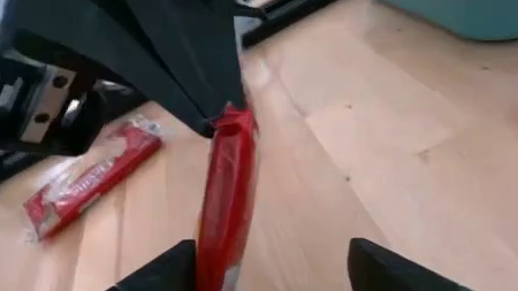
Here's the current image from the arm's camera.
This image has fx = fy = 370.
How far are you from the red popcorn packet located at (x=68, y=194)? Measure from the fingertips. In m, please.
0.337 meters
How far are you from the teal basket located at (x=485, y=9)? Measure from the fingertips. In m, please.
0.275 meters
